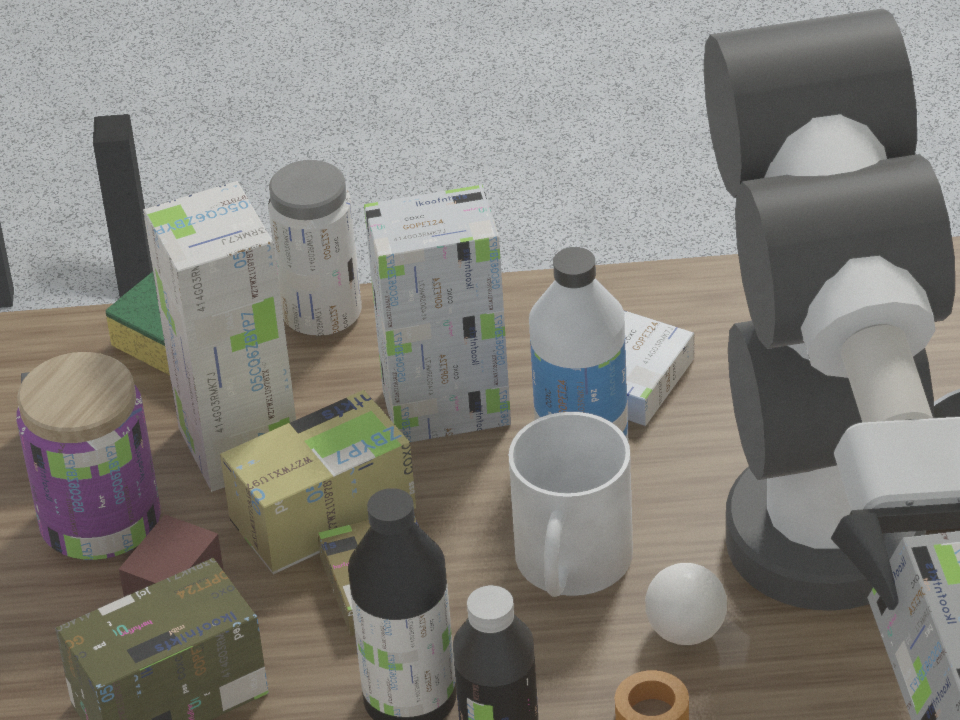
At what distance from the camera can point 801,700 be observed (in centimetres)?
213.9

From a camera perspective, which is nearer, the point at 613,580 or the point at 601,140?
the point at 613,580

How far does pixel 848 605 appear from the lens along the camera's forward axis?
2191mm

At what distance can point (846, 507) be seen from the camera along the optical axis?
7.113ft

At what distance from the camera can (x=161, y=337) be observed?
7.851 ft

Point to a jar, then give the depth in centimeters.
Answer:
(87, 455), 219.7 centimeters

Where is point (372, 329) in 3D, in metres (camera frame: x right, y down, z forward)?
(-0.084, -0.024, 2.443)

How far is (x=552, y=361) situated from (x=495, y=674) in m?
0.282

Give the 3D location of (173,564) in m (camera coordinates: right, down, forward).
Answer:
(-0.213, 0.142, 2.182)

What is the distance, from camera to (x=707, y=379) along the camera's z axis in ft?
7.809

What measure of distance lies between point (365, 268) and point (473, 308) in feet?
5.320

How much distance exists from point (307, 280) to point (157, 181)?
65.79 inches

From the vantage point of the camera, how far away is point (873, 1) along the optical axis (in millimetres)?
4237

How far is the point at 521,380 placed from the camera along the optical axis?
239.0 cm

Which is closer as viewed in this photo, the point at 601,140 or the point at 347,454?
the point at 347,454

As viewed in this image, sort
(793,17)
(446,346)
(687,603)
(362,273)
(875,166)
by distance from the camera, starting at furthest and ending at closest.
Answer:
(793,17)
(362,273)
(446,346)
(687,603)
(875,166)

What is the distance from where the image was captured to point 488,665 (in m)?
2.051

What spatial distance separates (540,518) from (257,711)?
0.774 ft
